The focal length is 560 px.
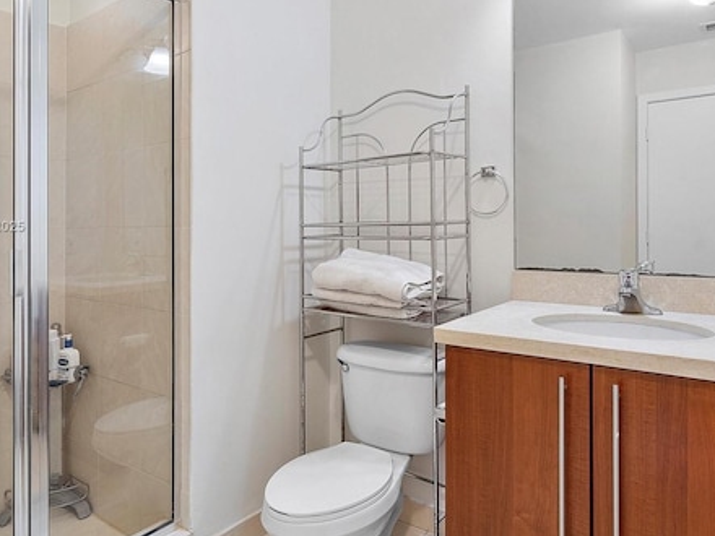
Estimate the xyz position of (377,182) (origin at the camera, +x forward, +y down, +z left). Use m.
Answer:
(2.22, -0.34, -0.08)

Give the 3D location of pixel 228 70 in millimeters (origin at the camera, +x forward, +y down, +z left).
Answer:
(1895, -694, 454)

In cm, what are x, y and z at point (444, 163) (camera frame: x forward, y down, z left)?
(203, -39, -32)

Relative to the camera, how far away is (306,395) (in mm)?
2310

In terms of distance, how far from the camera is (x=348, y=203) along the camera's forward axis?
7.59 feet

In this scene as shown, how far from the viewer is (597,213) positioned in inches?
69.1

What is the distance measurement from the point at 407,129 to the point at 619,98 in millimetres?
747

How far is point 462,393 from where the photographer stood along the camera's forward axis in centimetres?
143

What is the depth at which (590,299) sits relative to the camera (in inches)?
69.6

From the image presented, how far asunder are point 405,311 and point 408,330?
0.35m

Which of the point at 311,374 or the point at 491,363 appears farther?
the point at 311,374

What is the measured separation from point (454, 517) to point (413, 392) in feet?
1.47

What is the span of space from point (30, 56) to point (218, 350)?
107 centimetres

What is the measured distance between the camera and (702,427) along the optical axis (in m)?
1.13

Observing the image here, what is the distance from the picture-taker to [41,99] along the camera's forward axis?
1.51 meters

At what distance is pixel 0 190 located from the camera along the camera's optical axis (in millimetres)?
1477

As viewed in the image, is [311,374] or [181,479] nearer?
[181,479]

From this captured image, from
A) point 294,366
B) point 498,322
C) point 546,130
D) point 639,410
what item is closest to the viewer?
point 639,410

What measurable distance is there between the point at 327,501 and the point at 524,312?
30.5 inches

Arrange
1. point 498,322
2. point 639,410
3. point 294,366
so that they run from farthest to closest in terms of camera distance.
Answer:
point 294,366 > point 498,322 > point 639,410

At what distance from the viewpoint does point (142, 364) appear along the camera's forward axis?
1893 millimetres

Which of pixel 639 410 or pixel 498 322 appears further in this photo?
pixel 498 322

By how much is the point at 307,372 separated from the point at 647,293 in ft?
4.19
